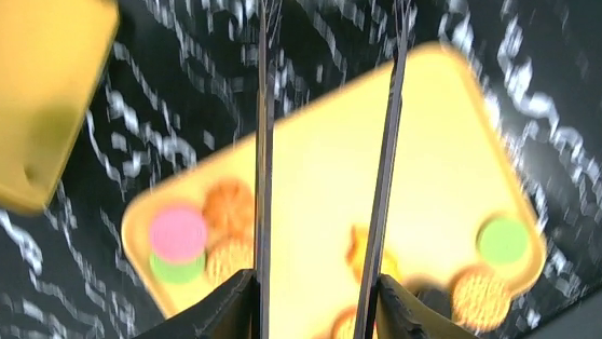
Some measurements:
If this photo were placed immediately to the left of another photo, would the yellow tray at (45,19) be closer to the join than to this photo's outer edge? No
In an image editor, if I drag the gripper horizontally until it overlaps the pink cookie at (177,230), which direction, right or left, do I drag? Left
